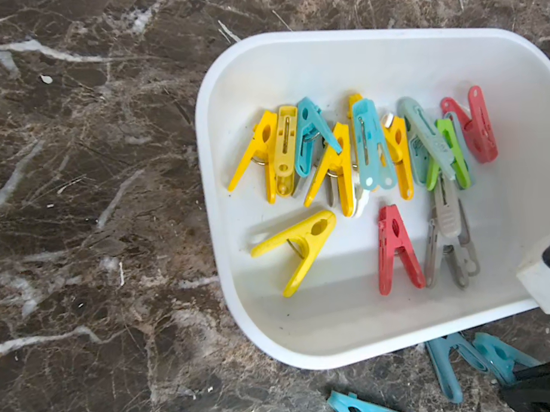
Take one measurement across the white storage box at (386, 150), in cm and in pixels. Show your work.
Actual span ≈ 16.2 cm
Edges: (354, 30), (437, 337)
Span in the image = √((437 − 354)² + (337 − 30)²) = 318 px
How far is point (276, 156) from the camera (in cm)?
24.3
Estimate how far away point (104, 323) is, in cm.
22.1
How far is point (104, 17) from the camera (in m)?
0.256
